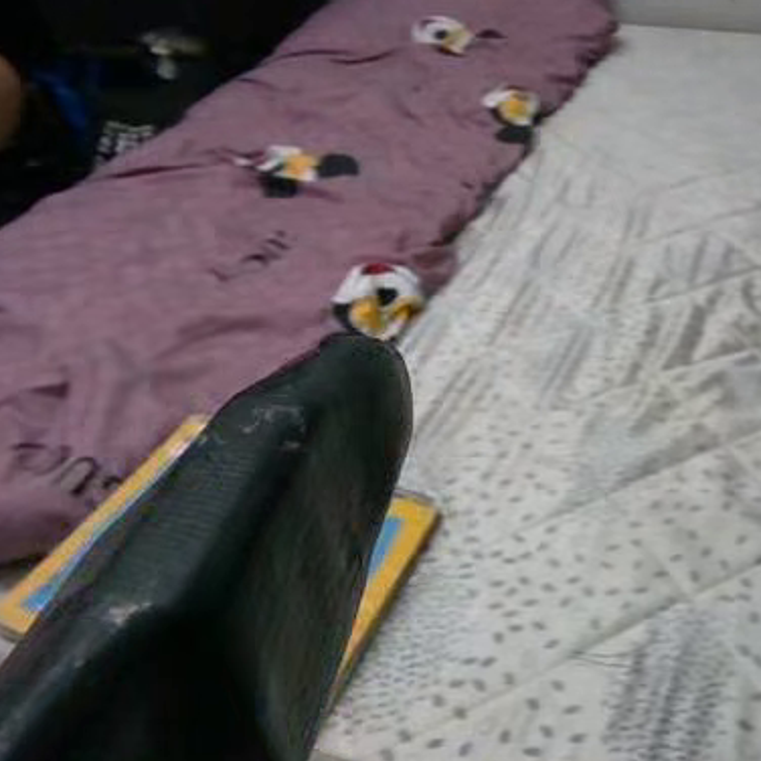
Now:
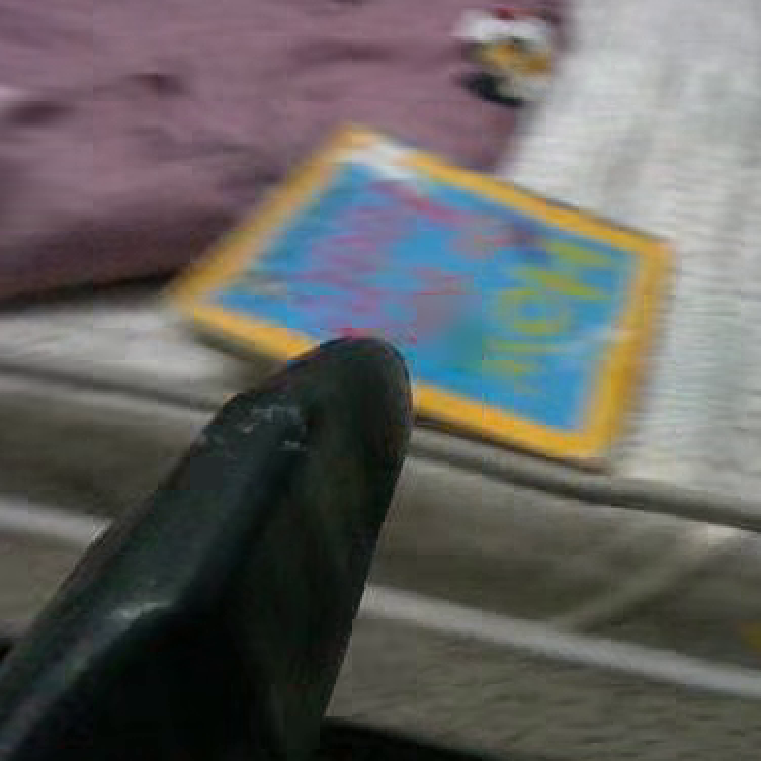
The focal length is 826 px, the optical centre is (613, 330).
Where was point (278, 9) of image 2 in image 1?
[197, 278]
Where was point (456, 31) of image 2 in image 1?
[334, 291]
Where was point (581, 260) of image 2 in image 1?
hidden
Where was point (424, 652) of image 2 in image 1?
out of view
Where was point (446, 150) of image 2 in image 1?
hidden
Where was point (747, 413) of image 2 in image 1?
[439, 682]
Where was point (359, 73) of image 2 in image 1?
[234, 346]
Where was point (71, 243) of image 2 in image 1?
out of view
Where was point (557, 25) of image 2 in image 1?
[437, 263]
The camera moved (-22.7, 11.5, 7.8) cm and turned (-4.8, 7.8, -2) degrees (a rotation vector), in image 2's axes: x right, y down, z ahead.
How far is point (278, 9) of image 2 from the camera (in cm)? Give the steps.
Same point in image 1: (197, 278)
Lens distortion: small
Without the rotation = (197, 278) rotated by (4.8, -7.8, 2) degrees = (43, 182)
Shift in x = 43 - 278 = -235 px
Pixels from centre = 43 - 613 = -570 px
Depth = (focal length · move right - pixels from centre · move ahead) / shift = (826 · (-22.7) - (-570) · 7.8) / (-235) = (-18750.2 - (-4446)) / (-235) = -14304.2 / (-235) = 60.9 cm
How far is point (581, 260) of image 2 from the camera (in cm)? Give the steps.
Same point in image 1: hidden, so can't triangulate
Depth ≈ 42.7 cm
